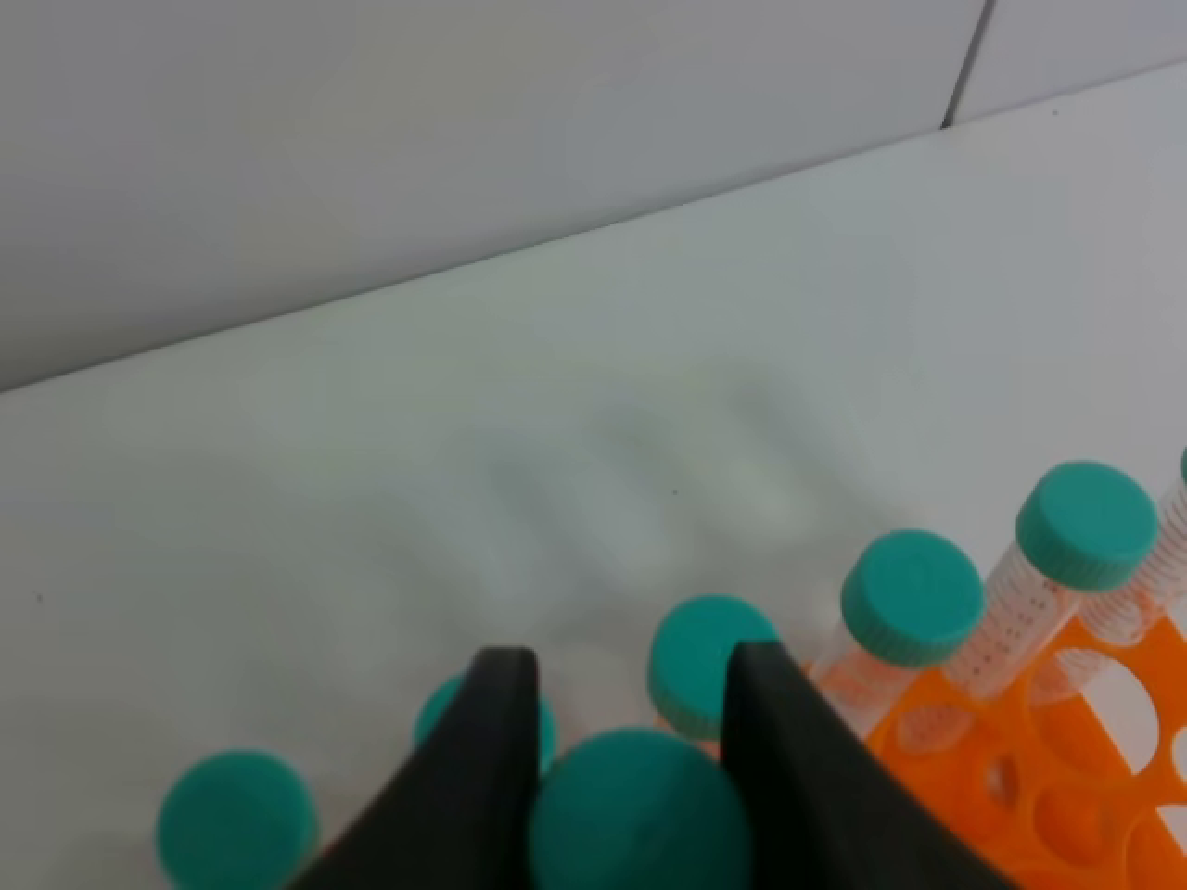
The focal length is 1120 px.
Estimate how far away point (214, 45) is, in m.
0.324
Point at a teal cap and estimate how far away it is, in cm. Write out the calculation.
Location: (637, 811)
Opposite edges: (533, 809), (742, 809)
Size in the image = 742 - 533 = 209 px
True size ~ 1.8 cm
Depth = focal length * true size / size in the image = 1120 * 1.8 / 209 = 9.6 cm
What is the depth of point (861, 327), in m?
0.401
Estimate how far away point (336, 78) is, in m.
0.347
